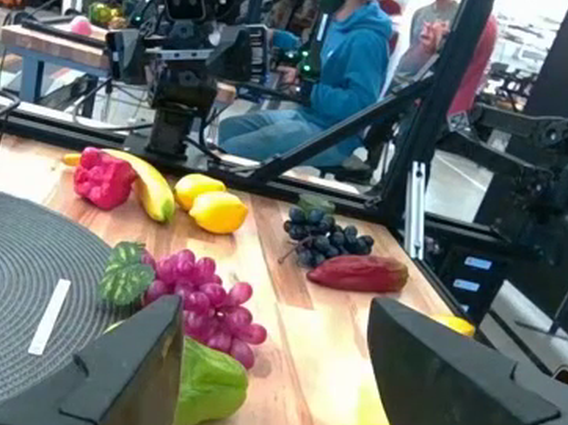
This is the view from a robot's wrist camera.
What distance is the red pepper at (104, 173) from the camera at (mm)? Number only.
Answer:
575
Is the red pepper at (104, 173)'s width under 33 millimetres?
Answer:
No.
